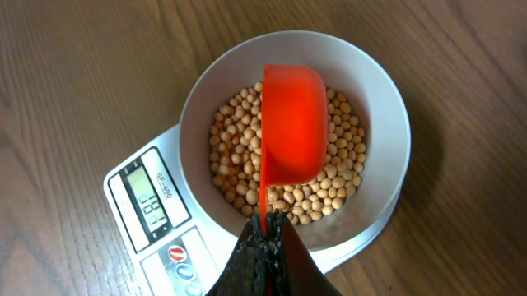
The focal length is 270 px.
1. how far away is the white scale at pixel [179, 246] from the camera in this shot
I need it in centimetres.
That's 20cm.
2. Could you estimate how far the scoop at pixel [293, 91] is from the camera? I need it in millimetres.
Close to 122mm.
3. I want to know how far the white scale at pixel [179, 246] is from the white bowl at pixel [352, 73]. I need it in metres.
Around 0.17m.
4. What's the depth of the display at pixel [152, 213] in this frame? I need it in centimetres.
21cm or so.
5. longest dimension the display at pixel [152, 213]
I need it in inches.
That's around 2in.
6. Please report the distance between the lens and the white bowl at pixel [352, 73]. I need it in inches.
Its depth is about 6in.
